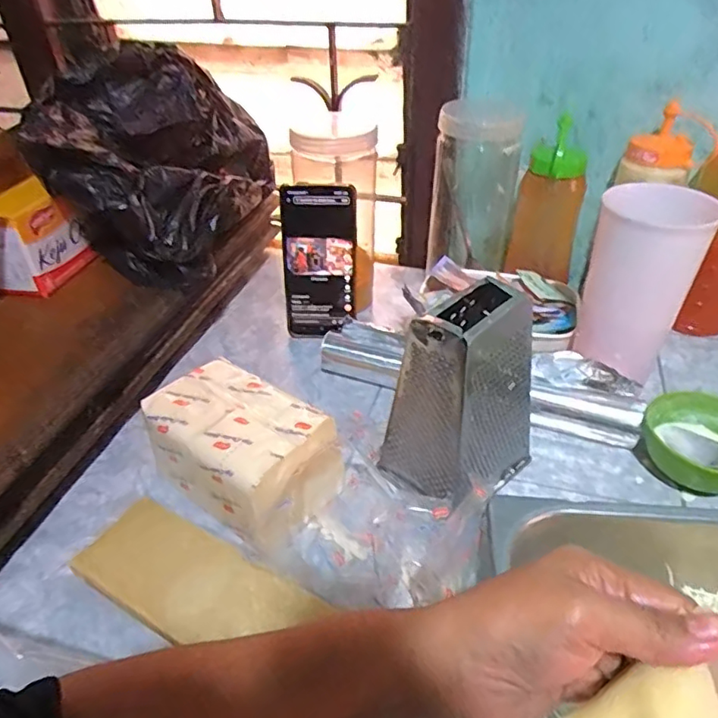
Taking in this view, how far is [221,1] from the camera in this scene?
25.68 inches

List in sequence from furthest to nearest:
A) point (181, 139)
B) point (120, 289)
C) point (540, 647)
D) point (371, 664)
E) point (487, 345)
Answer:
point (181, 139) → point (120, 289) → point (487, 345) → point (371, 664) → point (540, 647)

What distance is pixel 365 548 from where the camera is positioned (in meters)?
0.420

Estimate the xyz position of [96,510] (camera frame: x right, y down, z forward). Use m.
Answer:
(-0.214, 0.124, 0.455)

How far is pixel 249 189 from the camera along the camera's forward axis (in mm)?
648

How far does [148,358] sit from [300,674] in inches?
14.78

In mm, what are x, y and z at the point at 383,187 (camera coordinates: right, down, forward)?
(35, -247, 813)

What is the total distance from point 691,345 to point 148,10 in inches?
34.01

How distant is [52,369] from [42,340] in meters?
0.051

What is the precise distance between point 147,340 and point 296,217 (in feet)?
0.630

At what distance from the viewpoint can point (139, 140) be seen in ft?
1.942

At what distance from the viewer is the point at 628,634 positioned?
0.694 feet

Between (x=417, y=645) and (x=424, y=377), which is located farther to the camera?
(x=424, y=377)

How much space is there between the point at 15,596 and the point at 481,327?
374mm

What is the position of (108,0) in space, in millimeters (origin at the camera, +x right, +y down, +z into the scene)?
(-350, -501, 789)

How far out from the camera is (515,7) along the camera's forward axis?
0.564 meters

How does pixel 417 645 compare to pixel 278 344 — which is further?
pixel 278 344

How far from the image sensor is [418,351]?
0.390 m

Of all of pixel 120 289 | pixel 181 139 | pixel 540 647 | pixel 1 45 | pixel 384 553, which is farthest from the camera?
pixel 1 45

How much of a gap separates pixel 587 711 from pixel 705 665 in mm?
51

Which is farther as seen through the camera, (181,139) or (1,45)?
(1,45)

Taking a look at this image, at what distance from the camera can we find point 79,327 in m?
0.506

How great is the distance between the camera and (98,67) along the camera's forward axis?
575 mm
